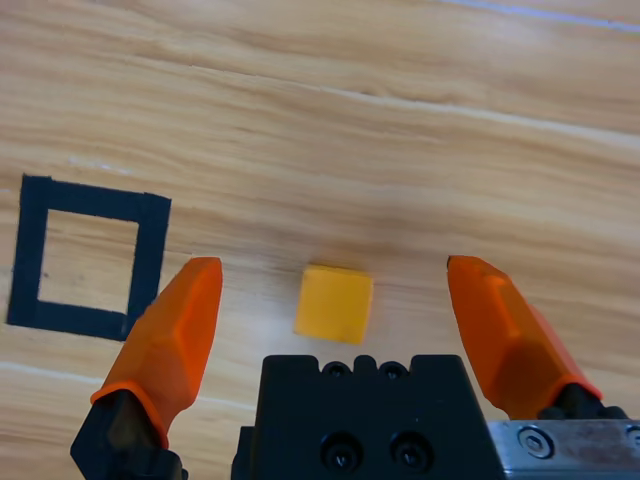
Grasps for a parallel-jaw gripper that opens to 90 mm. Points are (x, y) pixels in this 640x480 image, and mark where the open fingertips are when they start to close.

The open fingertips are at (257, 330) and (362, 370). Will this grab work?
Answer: No

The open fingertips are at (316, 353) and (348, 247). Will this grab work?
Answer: Yes

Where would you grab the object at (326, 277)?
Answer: [[283, 292], [383, 310]]

